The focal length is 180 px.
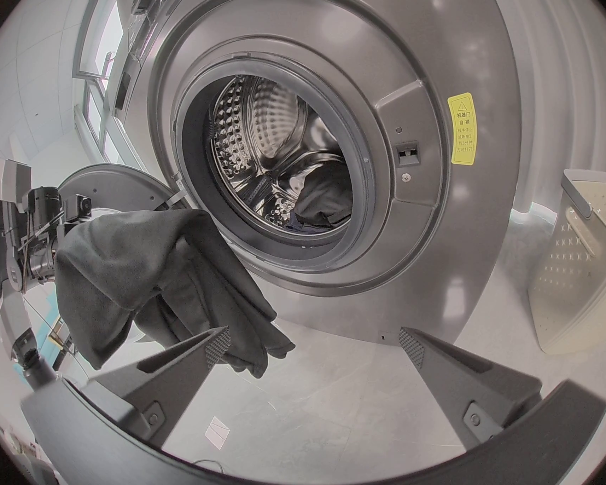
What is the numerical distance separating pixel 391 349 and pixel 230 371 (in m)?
0.53

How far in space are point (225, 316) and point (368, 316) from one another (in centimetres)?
26.3

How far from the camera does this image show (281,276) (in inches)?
15.02

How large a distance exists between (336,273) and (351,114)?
226 mm

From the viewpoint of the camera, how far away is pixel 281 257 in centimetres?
35.0

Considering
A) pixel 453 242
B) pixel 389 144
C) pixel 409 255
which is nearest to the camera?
pixel 389 144

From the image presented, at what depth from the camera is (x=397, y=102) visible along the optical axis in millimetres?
107

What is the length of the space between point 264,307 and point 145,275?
16.1 centimetres

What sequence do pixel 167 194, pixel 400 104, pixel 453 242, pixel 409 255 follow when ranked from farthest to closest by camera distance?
pixel 167 194
pixel 409 255
pixel 453 242
pixel 400 104

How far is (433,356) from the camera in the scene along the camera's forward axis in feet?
0.21

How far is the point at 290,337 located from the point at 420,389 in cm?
40.5

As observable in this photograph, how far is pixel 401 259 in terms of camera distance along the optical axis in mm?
209

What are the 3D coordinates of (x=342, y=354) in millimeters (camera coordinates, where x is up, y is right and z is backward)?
(-313, 108, -459)

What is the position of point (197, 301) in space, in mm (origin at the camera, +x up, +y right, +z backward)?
(-75, -133, -207)

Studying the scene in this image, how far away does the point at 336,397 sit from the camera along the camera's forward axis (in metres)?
0.37

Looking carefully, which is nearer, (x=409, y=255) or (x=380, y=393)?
(x=409, y=255)

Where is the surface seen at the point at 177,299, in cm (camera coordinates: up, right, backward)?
(-6.9, -15.2, -19.3)

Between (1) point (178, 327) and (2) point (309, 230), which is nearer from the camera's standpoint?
(1) point (178, 327)

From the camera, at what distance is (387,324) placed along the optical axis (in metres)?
0.33

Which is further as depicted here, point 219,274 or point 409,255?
point 219,274

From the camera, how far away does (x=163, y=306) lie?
203mm

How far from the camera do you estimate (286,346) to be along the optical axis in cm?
28.8

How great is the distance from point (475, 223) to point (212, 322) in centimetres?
32.3
